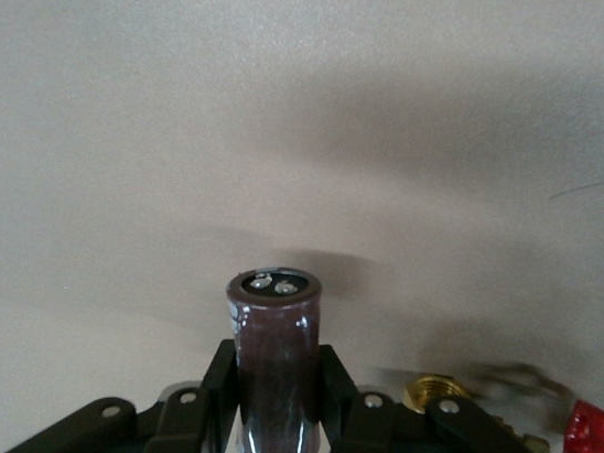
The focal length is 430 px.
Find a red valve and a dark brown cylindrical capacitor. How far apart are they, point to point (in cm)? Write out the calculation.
Red valve: at (594, 439), depth ≈ 14.0 cm
Dark brown cylindrical capacitor: at (273, 301), depth ≈ 12.5 cm
Offset in the image plane ≈ 11.5 cm
Depth offset = 14.0 - 12.5 = 1.5 cm
Distance = √(offset in the image plane² + depth offset²) = √(11.5² + 1.5²) = 11.6 cm
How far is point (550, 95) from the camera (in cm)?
13.9
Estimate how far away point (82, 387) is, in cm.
21.8
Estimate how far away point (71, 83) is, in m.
0.169
